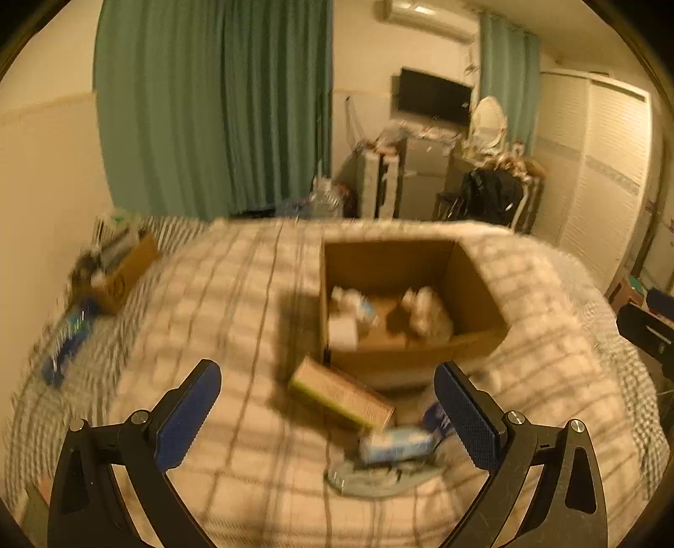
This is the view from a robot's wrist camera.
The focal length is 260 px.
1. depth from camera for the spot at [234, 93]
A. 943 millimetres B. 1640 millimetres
B
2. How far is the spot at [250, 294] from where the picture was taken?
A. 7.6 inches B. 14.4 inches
B
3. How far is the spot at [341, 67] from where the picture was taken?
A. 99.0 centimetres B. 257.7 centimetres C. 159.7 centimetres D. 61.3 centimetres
C
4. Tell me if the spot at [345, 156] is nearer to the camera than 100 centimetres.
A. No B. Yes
A
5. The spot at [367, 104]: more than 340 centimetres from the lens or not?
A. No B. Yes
A
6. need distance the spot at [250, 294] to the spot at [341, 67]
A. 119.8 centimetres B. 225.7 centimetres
B
